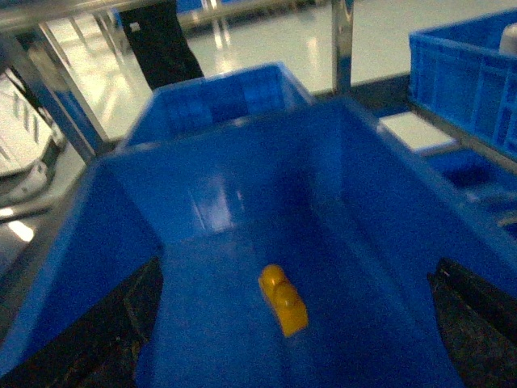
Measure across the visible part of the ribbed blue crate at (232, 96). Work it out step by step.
Actual size ≈ 32.6 cm
Endpoints: (138, 120), (297, 81)
Size in the image = √((297 - 138)² + (120 - 81)²) = 164 px
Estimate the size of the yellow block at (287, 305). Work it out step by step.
Actual size ≈ 7.9 cm
Endpoints: (268, 266), (299, 330)
Size in the image = √((299 - 268)² + (330 - 266)²) = 71 px
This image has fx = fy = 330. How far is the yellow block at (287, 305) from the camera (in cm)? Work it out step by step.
Depth = focal length · actual size / size in the image = 330 · 7.9 / 71 = 36.7 cm
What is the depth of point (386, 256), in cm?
39.6
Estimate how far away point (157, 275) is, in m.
0.097
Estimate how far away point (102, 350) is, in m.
0.070
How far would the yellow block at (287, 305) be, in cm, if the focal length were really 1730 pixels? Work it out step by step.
Depth = focal length · actual size / size in the image = 1730 · 7.9 / 71 = 192.5 cm
